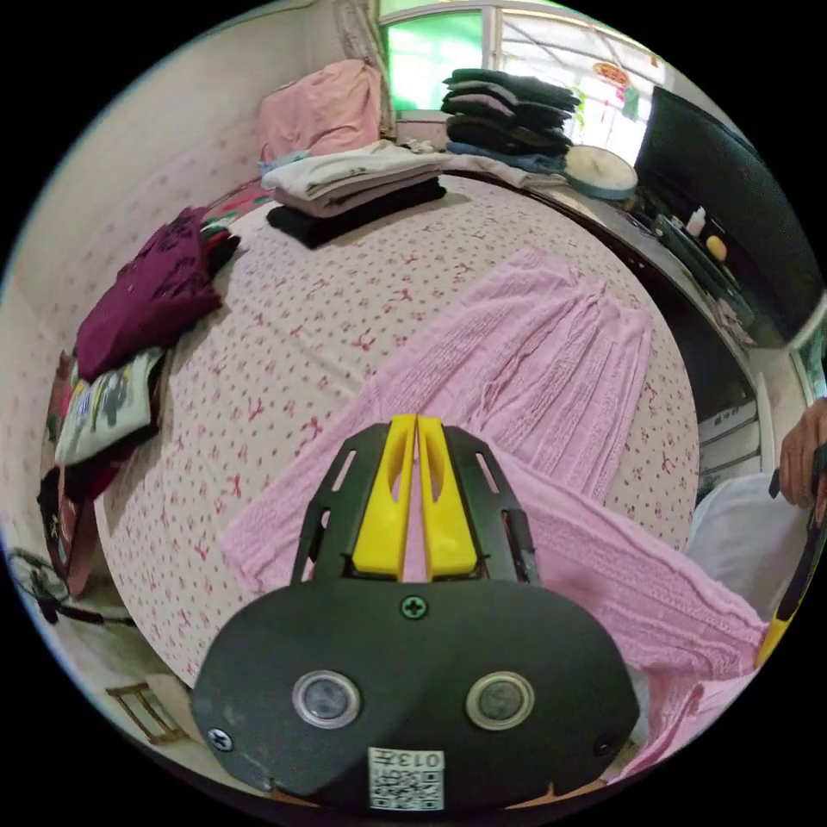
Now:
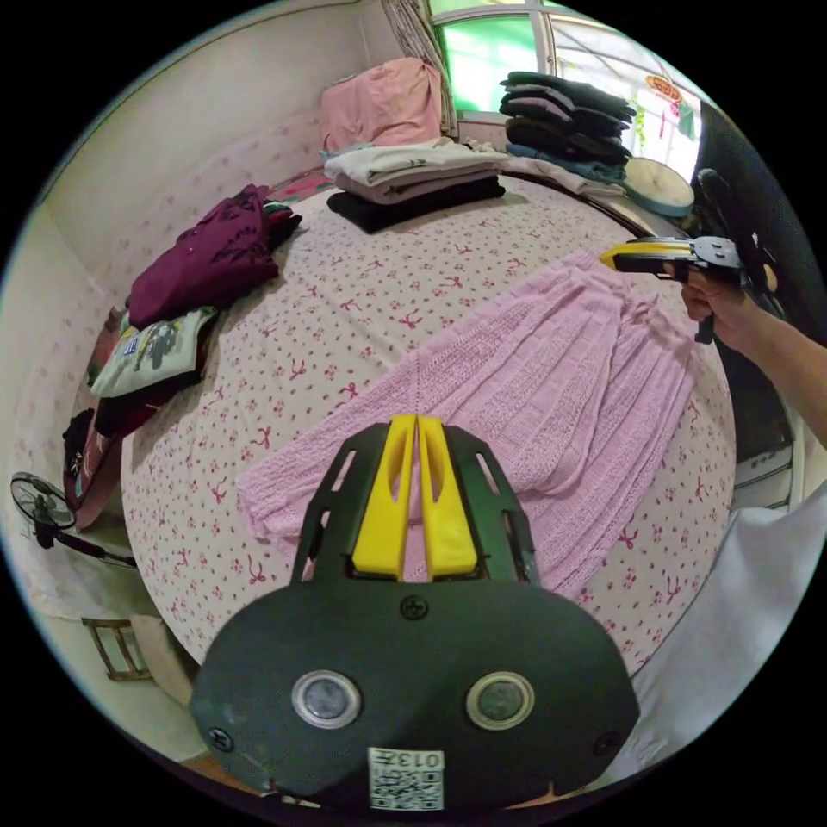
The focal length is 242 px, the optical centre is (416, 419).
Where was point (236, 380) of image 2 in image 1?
[194, 427]
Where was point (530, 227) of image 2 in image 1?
[474, 228]
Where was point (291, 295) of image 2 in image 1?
[237, 325]
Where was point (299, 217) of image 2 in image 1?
[238, 238]
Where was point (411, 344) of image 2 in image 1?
[367, 368]
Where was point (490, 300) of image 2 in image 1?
[441, 310]
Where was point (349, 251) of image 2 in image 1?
[292, 271]
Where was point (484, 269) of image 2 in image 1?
[432, 278]
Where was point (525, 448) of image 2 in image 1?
hidden
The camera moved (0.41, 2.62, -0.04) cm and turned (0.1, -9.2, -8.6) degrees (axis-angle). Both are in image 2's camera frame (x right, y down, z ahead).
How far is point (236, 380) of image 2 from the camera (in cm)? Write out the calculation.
Match in image 1: (194, 427)
Lens distortion: too large to triangulate
Depth ≈ 31.1 cm
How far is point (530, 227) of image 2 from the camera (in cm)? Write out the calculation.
Match in image 1: (474, 228)
Lens distortion: too large to triangulate
Depth ≈ 37.8 cm
